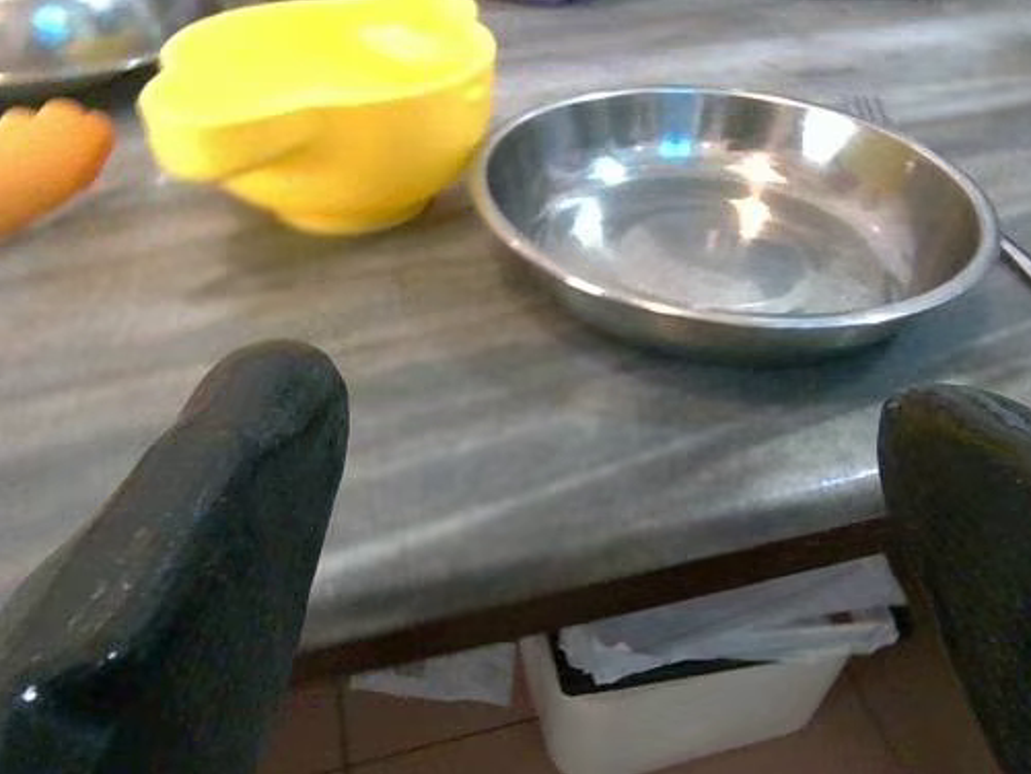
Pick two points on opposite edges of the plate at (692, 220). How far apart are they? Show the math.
True size ≈ 15.6 cm
Edge pixels: (476, 201), (999, 248)
Apparent size = √((999 − 476)² + (248 − 201)²) = 525 px
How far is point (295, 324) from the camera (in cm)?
24.7
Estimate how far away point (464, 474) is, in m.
0.205
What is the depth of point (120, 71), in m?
0.350
